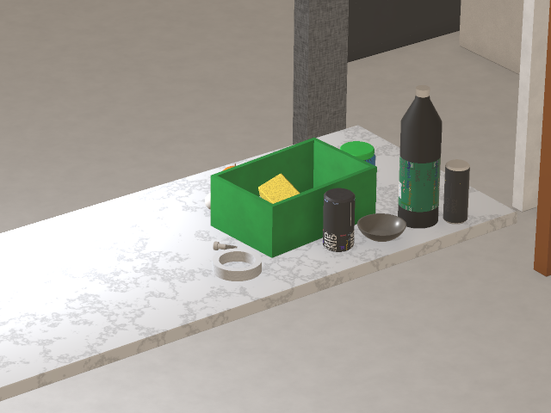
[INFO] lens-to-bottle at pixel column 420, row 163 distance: 5.24 metres
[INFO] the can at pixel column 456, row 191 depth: 5.29 metres
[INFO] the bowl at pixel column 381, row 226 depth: 5.30 metres
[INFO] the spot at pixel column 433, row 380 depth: 6.20 metres
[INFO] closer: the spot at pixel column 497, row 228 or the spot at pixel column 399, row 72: the spot at pixel column 497, row 228
